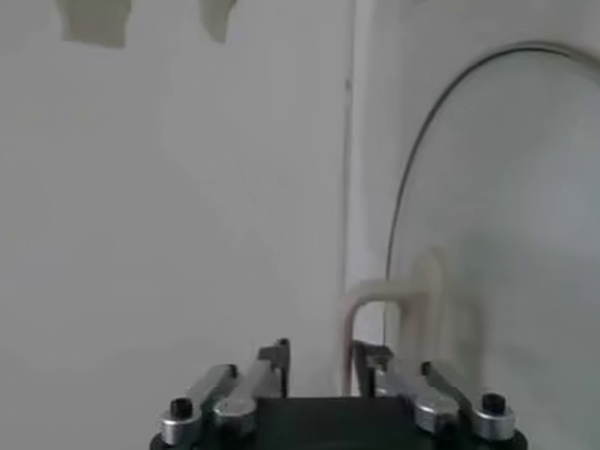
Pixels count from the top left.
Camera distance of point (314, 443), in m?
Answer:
0.136 meters
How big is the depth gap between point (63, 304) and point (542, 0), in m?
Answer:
0.373 meters
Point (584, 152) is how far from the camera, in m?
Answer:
0.163 meters
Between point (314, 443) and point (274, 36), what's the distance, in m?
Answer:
0.488 meters
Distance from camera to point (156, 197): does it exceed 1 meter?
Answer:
no
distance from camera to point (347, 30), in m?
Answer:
0.547 meters
